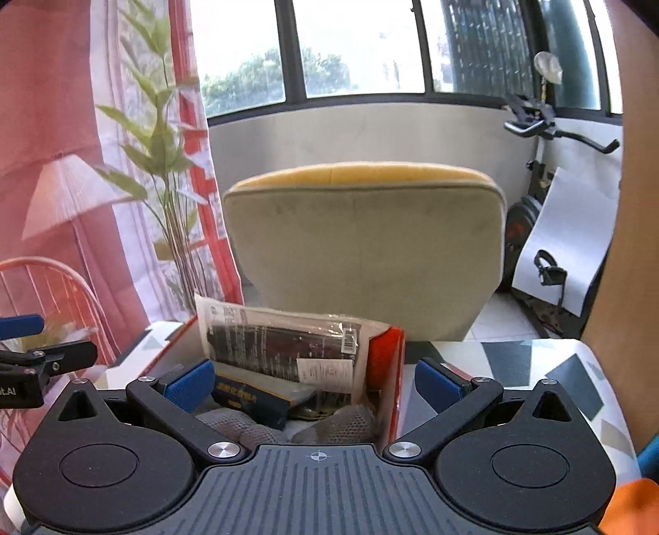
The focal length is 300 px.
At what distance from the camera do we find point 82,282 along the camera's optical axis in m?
0.487

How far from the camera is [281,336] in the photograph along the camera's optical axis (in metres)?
0.392

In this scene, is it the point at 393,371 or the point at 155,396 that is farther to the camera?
the point at 393,371

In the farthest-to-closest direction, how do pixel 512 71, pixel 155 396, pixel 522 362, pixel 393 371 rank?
pixel 512 71 > pixel 522 362 > pixel 393 371 > pixel 155 396

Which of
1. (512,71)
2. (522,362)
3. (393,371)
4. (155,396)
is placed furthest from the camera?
(512,71)

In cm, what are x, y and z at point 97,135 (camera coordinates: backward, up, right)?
(-45.8, 31.7, -44.6)

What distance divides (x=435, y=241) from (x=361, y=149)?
1.266 m

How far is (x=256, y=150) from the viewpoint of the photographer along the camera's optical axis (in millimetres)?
1529

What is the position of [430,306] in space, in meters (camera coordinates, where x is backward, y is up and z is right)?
(-0.480, -0.030, 0.191)

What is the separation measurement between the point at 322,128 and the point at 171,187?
101.1 centimetres

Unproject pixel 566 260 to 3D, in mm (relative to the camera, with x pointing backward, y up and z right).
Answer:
(-818, 100, 896)

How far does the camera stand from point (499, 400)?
0.075 meters

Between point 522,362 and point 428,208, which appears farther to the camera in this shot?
point 522,362

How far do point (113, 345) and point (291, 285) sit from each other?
0.438 m

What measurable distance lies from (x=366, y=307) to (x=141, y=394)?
44.0 cm

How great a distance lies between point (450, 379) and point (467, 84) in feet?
6.141

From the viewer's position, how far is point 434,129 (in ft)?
4.424

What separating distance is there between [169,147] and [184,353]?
554 millimetres

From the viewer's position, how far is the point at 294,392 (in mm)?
365

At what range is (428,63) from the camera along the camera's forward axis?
1.255 meters

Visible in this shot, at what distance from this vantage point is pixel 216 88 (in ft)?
4.882

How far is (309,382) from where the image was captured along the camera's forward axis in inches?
15.29

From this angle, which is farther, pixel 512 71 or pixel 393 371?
pixel 512 71
